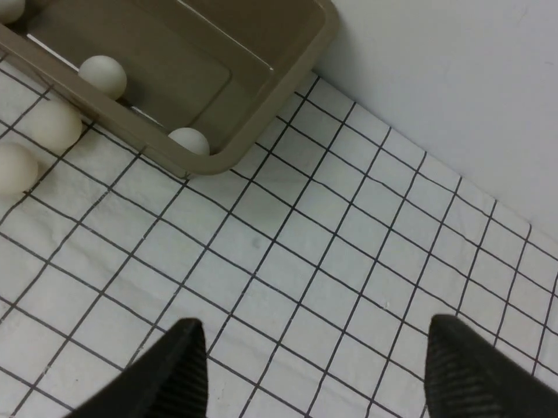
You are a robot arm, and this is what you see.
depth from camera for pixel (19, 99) 47 cm
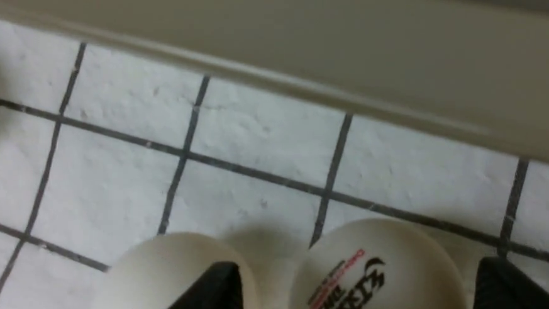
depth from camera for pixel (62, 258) 19 cm
